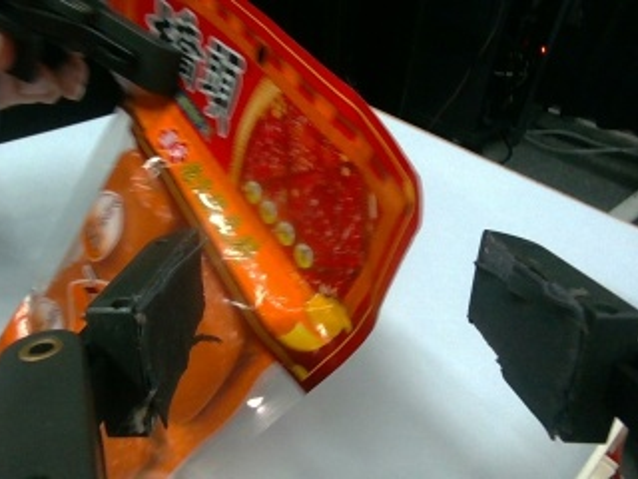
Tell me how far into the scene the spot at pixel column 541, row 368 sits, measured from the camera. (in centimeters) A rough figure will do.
8 cm.
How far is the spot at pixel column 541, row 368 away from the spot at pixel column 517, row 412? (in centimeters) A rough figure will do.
21 cm.
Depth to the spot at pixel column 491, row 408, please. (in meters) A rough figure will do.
0.26 m.
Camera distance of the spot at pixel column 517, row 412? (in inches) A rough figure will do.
10 in.
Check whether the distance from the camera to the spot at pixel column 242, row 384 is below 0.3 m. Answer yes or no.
Yes.
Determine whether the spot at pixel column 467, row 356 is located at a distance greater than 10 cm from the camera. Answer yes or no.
Yes.
